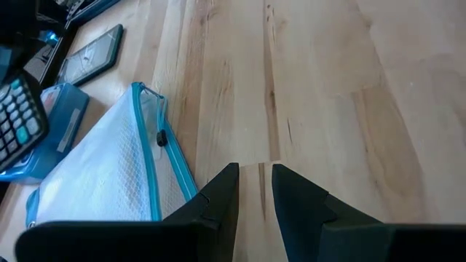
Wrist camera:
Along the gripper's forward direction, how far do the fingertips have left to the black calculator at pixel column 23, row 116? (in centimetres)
23.2

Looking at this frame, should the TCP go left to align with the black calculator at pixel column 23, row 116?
yes

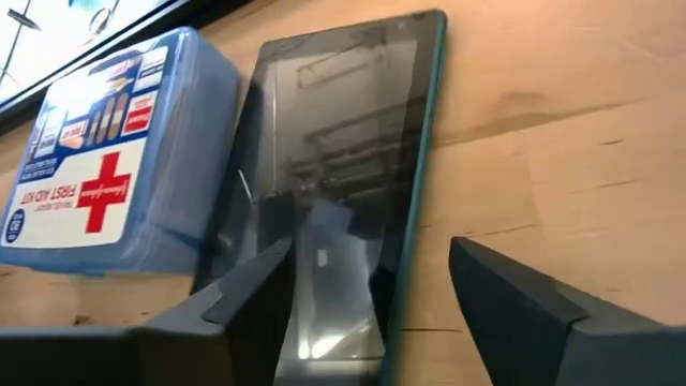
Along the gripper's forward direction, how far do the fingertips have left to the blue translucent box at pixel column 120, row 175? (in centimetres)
6.3

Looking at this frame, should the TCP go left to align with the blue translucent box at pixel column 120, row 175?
yes

